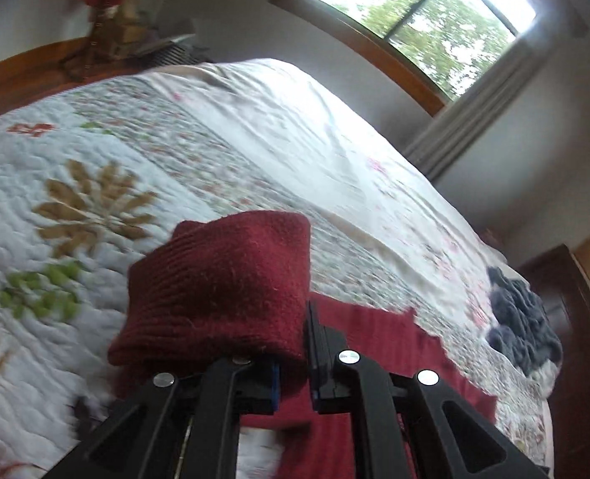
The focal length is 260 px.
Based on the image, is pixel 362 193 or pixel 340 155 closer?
pixel 362 193

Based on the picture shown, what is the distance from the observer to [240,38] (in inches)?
54.81

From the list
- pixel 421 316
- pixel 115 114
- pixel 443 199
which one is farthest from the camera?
pixel 443 199

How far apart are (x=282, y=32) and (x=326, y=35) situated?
30.7 cm

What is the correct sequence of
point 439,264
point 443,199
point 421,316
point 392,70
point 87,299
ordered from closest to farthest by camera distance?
point 87,299 → point 421,316 → point 439,264 → point 443,199 → point 392,70

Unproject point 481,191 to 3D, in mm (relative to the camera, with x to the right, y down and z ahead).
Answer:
(1357, -357, 1490)

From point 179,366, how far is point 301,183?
444mm

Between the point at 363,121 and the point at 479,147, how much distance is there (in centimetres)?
95.7

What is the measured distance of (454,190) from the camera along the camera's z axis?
1533mm

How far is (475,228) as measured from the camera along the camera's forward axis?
1.660 metres

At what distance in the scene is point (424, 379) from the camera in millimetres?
60

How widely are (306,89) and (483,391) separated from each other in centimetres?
113.9

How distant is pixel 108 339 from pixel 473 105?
184.0 centimetres

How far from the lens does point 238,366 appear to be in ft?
0.232

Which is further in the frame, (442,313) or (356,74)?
(356,74)

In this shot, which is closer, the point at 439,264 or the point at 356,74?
the point at 439,264

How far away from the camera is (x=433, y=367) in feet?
1.214

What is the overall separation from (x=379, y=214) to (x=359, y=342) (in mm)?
373

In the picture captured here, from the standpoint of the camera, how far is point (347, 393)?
0.212 ft

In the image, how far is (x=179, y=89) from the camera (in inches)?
17.69

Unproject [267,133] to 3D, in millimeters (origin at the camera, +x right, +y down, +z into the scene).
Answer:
(-62, -241, 543)

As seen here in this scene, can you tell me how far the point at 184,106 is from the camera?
0.406 metres

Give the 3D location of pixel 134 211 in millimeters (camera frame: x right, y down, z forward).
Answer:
(-161, -28, 220)
